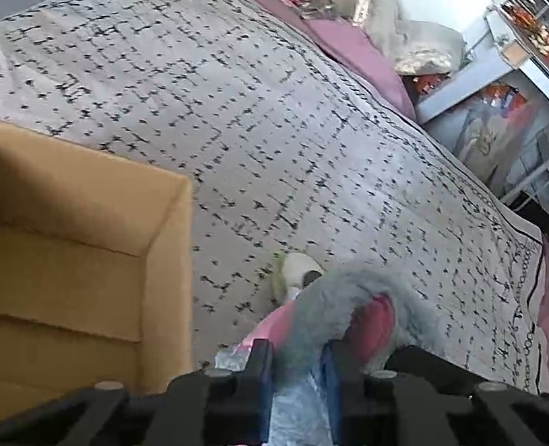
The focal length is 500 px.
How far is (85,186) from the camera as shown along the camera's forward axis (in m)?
0.29

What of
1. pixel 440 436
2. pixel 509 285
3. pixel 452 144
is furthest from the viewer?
pixel 452 144

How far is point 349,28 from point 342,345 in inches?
32.09

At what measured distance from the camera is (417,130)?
76.0cm

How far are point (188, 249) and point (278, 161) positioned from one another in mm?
281

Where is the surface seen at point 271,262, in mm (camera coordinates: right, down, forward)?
(-3, 33, 429)

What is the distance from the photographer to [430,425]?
77 mm

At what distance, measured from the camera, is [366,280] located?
0.519 feet

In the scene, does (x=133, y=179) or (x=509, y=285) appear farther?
(x=509, y=285)

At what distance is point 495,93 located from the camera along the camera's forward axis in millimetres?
1061

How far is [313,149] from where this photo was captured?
58.6cm

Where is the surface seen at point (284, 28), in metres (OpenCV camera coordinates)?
(0.013, -0.293, 0.717)

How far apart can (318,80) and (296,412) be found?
0.60m

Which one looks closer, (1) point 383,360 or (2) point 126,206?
(1) point 383,360

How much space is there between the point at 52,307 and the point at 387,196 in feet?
1.38

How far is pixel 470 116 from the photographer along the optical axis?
108.8 cm

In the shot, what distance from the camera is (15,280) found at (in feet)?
0.97

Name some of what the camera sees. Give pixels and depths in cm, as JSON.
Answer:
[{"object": "open cardboard box", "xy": [51, 255], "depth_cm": 31.9}, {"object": "grey plush toy", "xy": [307, 342], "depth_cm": 14.3}, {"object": "bed", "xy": [240, 107], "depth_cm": 55.7}]
